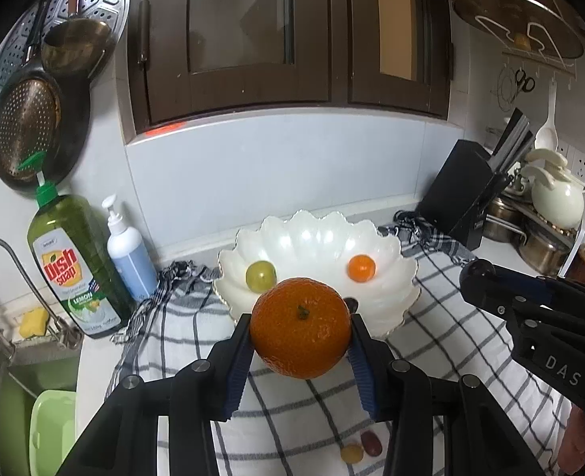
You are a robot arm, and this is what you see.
Q: Pixel (444,304) — depth?
a) 49cm
b) 71cm
c) 34cm
d) 23cm
A: c
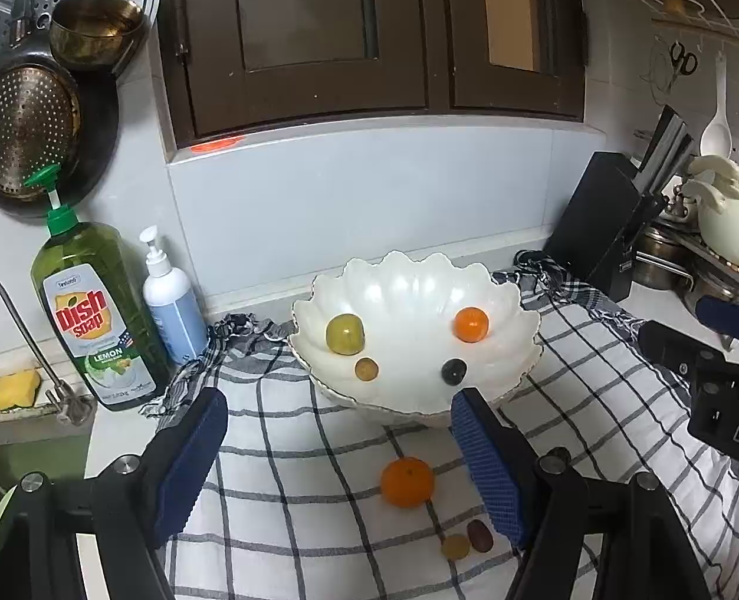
Q: Pixel (504,364) — depth?
a) 21cm
b) 39cm
c) 11cm
d) 6cm
A: b
